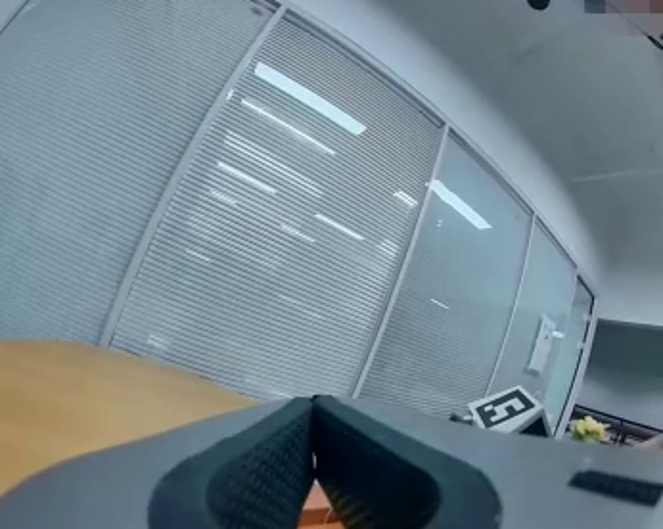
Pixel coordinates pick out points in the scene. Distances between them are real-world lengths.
Operator: how far pixel 163,267 from pixel 215,349
Robot: 37.7 centimeters
Operator: Looking at this photo, what's the depth of pixel 125,127?
Robot: 86.4 centimeters
Operator: Is pixel 115,217 nearer to the camera than pixel 301,299, or the other way round?
Robot: pixel 115,217
Operator: Where along the depth axis is pixel 457,319, counting from the camera?
Robot: 163.6 centimeters
Operator: camera to pixel 380,230 distance pls
Robot: 136.3 centimeters
Operator: Give me the depth of pixel 163,267.
Robot: 95.9 centimeters
